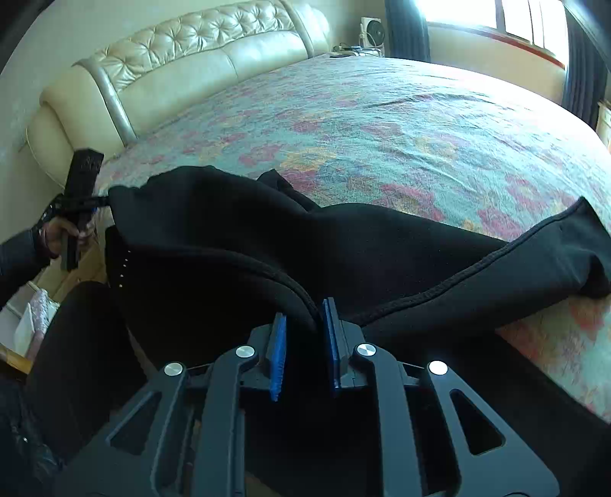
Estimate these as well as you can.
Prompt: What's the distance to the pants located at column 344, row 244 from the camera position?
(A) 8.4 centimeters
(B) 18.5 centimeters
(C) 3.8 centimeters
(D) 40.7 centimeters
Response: B

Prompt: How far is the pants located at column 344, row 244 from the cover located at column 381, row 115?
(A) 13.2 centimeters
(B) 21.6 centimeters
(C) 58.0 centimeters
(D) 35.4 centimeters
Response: D

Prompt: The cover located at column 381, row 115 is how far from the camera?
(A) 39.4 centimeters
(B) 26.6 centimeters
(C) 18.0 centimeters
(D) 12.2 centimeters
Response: A

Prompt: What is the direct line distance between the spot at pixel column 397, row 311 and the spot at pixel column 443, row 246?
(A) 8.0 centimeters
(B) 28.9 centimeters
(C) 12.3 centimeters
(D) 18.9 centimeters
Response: A

